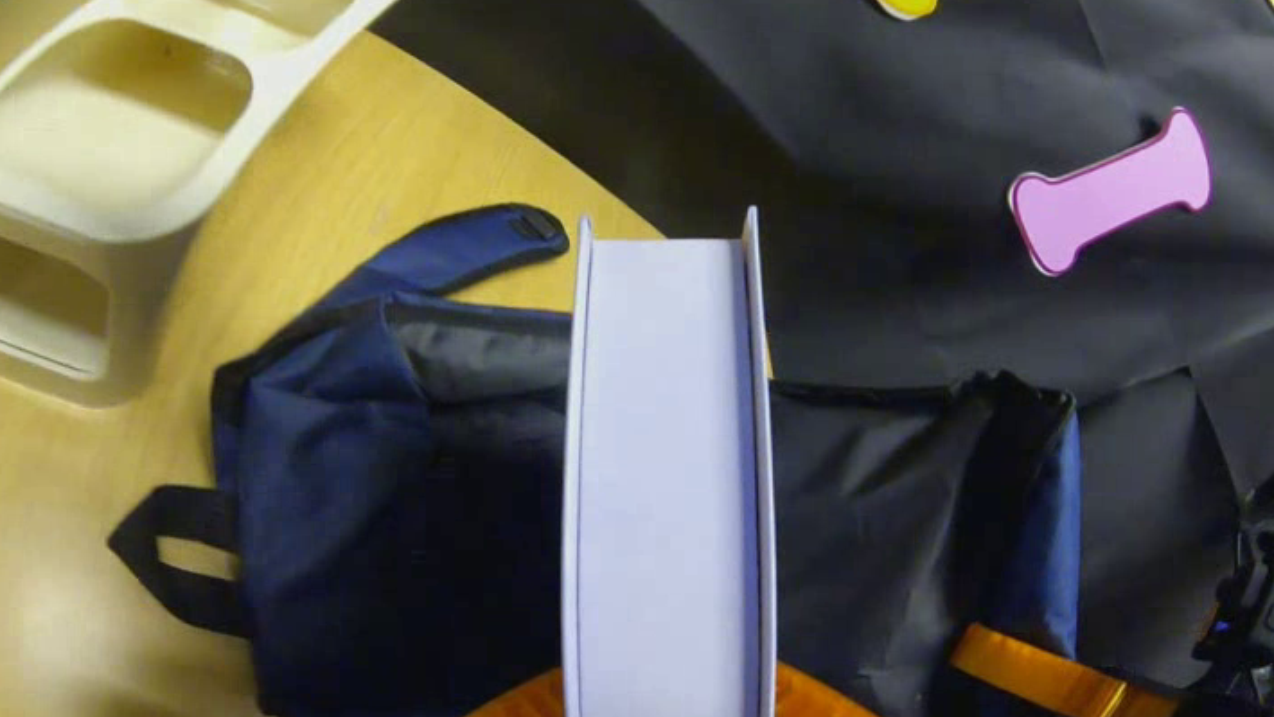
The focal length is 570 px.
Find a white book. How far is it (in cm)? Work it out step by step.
Location: (663, 405)
Edge pixels: (563, 572), (773, 572)
Size in the image = 773 - 563 = 210 px
Physical size ≈ 3.9 cm
Depth = focal length * physical size / size in the image = 570 * 3.9 / 210 = 10.6 cm
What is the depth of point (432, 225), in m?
0.320
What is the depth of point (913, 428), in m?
0.242
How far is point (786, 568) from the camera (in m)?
0.230
